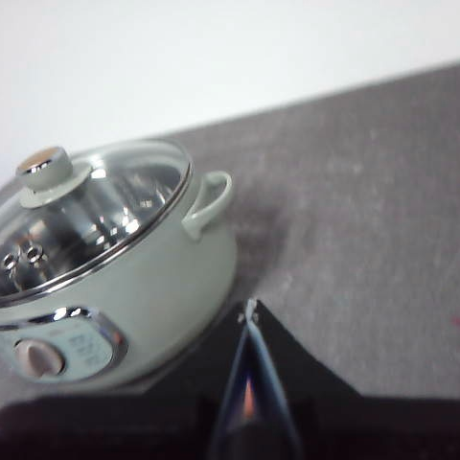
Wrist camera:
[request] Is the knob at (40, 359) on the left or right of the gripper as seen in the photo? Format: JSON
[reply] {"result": "left"}
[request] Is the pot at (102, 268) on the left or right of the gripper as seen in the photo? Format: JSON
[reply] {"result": "left"}
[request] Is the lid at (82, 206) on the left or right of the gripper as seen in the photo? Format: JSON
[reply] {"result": "left"}
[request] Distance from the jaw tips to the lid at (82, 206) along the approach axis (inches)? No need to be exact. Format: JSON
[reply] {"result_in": 10}
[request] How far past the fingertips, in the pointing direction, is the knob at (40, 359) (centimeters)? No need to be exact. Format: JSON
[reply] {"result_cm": 16}
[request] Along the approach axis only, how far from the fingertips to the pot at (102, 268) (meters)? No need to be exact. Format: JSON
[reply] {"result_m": 0.17}
